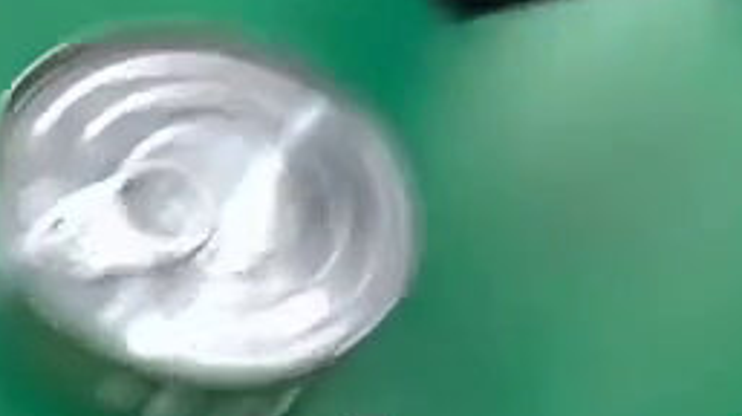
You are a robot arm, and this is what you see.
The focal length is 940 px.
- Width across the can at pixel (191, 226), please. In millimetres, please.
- 83 millimetres
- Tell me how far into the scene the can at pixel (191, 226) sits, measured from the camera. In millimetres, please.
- 179 millimetres
